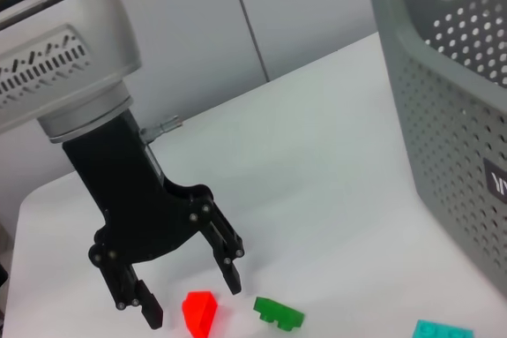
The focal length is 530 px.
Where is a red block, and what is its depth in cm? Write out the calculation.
Position in the image: (200, 313)
Edges: (183, 315), (214, 315)
Span in pixels = 214 - 183 = 31 px
Physical span ≈ 2.4 cm
Distance = focal length * physical span / span in pixels = 530 * 2.4 / 31 = 41.0 cm
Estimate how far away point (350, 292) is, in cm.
37.2
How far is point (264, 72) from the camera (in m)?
0.69
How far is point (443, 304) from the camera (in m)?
0.34
